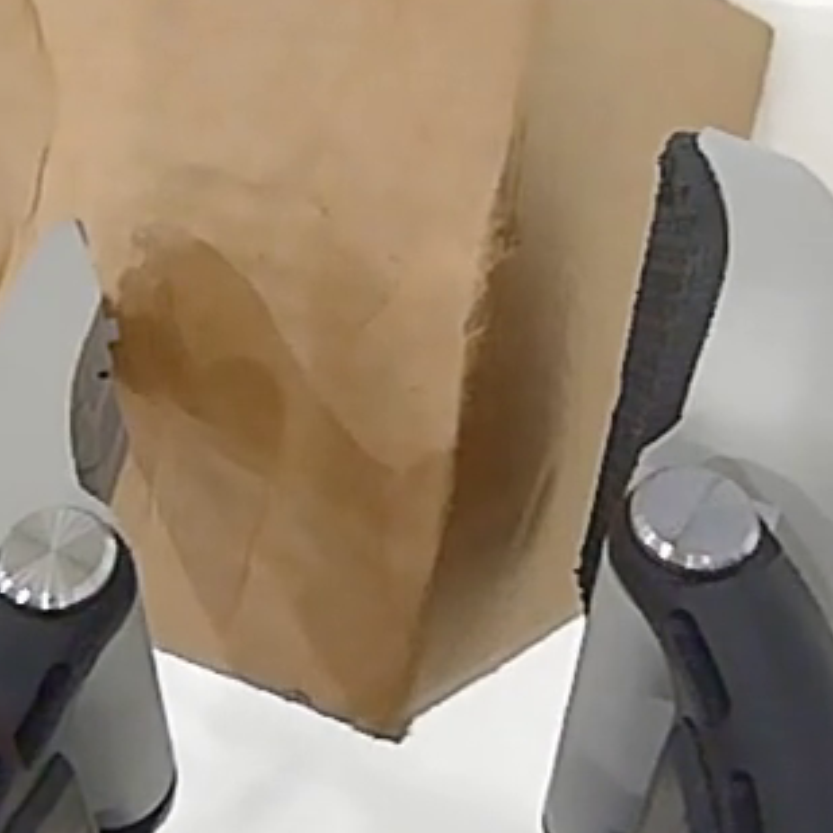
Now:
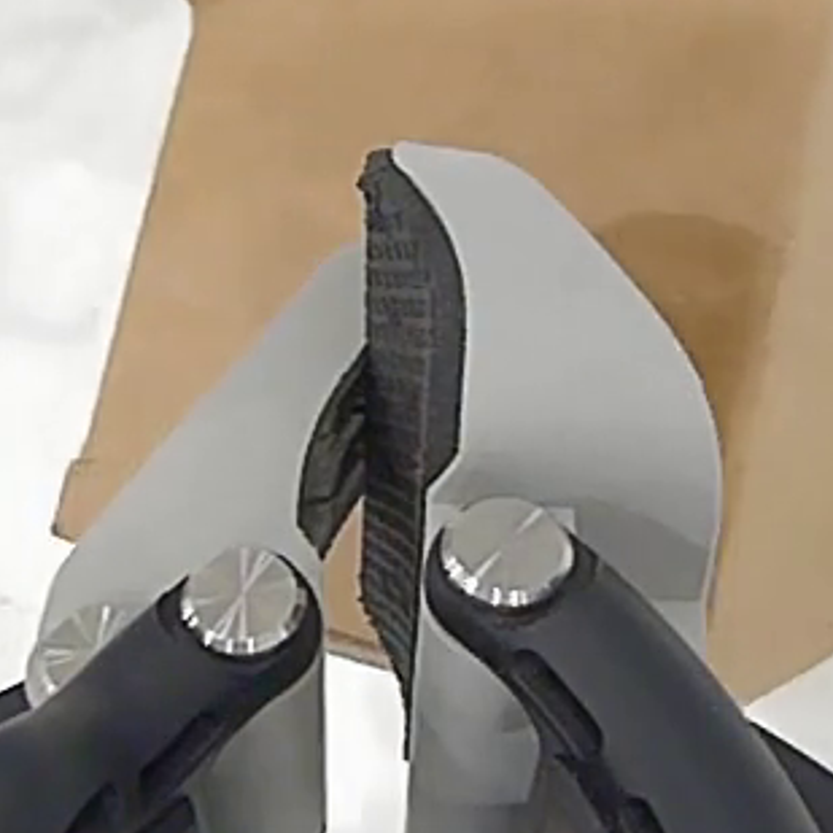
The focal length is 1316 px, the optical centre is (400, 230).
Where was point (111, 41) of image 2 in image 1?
out of view
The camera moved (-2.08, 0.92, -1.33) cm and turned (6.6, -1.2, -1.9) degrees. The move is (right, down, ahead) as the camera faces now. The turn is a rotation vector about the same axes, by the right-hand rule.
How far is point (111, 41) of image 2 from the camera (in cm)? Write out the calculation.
In image 1: out of view, so can't triangulate
Estimated depth: about 29.3 cm
